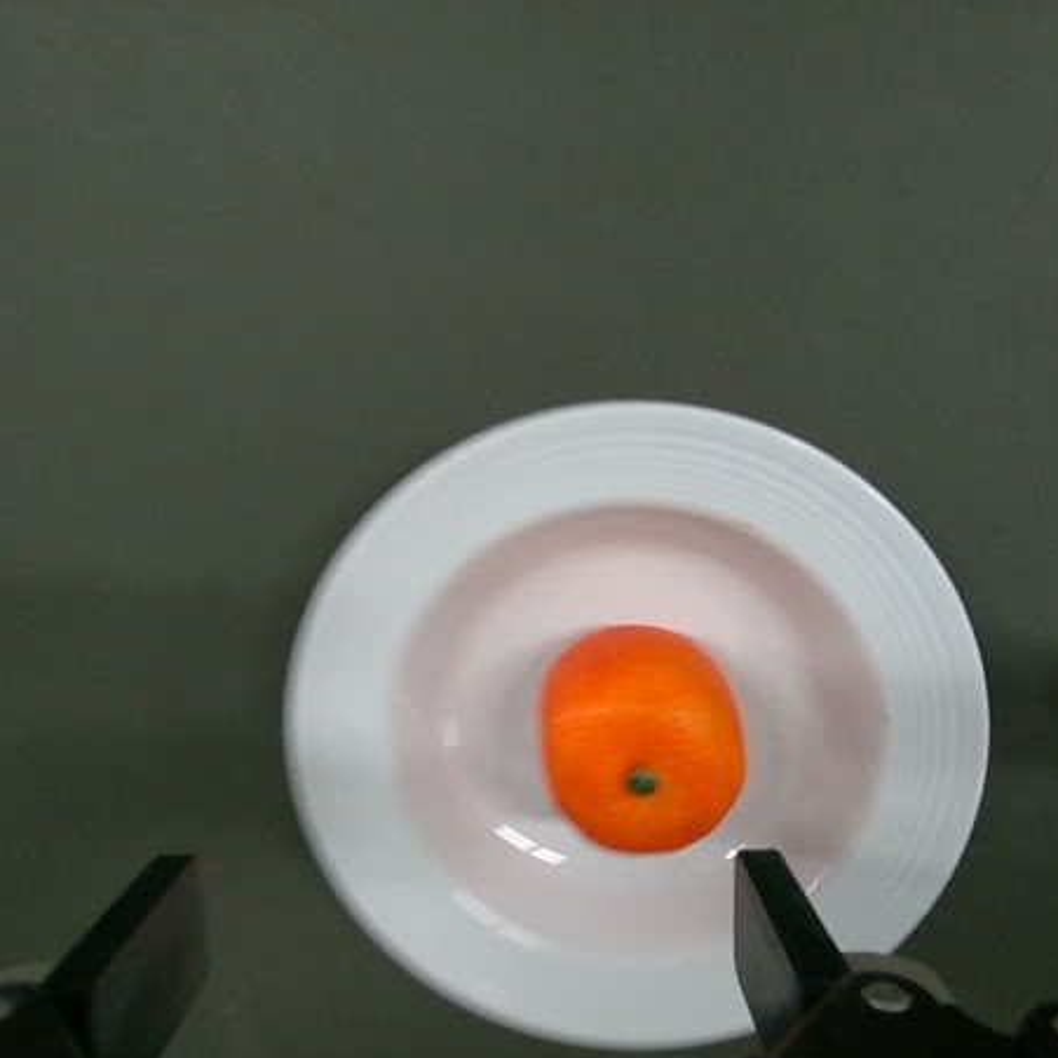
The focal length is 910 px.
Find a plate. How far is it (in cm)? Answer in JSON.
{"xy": [573, 521], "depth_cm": 28.4}
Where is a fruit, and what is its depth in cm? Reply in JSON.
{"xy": [641, 728], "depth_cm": 25.5}
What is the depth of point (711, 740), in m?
0.254
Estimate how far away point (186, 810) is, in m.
0.336
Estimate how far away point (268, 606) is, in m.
0.316
